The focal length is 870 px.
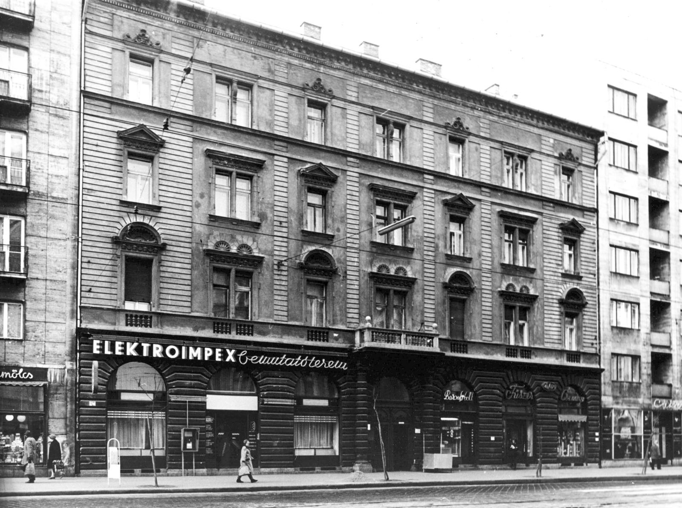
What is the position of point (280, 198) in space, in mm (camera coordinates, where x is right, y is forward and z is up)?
(-2659, 38250, 2443)

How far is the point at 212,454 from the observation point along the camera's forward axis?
3516 cm

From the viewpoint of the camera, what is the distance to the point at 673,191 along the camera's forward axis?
55.4 m

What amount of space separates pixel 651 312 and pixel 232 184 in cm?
3097

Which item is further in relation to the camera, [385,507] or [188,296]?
[188,296]

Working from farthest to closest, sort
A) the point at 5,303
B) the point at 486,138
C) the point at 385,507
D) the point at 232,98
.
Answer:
the point at 486,138 > the point at 232,98 > the point at 5,303 > the point at 385,507

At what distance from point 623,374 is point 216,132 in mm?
29209

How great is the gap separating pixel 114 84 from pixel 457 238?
18893mm

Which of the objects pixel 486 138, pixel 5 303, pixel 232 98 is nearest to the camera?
pixel 5 303

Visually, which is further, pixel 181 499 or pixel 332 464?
pixel 332 464

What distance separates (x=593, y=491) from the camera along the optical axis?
29.6 m

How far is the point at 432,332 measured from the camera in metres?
40.4

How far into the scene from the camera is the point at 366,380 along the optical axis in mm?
39219

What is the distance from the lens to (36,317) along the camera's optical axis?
31.7 meters

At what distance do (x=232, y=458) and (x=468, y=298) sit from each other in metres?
14.9

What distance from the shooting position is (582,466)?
47.3 meters

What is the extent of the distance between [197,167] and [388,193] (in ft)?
32.9

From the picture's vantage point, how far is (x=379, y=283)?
4084 cm

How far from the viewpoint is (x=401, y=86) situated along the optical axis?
42.9 meters

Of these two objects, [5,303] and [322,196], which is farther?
[322,196]

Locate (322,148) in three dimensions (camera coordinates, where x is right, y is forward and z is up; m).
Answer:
(-0.83, 39.66, 4.83)

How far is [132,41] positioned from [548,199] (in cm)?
2458

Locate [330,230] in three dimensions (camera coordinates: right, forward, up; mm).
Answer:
(-458, 39625, 1071)
